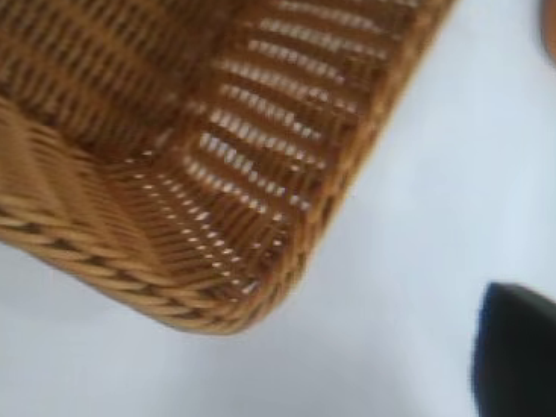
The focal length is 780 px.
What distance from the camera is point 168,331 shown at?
38.0cm

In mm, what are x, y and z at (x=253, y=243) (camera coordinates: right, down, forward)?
(-9, 13, 287)

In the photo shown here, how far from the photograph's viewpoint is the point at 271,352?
1.399 feet

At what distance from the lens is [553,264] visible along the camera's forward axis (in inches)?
22.19

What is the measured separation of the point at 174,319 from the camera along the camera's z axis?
0.834 ft

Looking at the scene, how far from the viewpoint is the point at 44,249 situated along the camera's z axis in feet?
0.73

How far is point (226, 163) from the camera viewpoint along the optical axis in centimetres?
31.1

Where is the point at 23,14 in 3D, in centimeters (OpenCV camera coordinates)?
(-9.2, -7.0, 27.4)

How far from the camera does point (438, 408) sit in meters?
0.54

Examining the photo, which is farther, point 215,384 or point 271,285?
point 215,384

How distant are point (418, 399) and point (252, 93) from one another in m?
0.28

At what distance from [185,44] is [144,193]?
6.5cm

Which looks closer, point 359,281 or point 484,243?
point 359,281

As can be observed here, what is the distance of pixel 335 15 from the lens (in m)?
0.31

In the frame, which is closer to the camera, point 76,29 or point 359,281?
point 76,29

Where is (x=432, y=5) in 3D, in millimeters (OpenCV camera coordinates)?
(55, -73, 287)

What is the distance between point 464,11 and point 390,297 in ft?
0.55

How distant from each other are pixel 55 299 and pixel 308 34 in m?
0.16

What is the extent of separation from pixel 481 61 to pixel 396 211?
98 millimetres

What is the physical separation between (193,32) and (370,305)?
211 mm

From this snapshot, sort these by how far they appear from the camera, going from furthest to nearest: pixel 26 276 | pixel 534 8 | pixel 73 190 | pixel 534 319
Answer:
pixel 534 8 → pixel 26 276 → pixel 73 190 → pixel 534 319

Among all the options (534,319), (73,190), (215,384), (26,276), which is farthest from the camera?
(215,384)

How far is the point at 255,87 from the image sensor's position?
316 millimetres
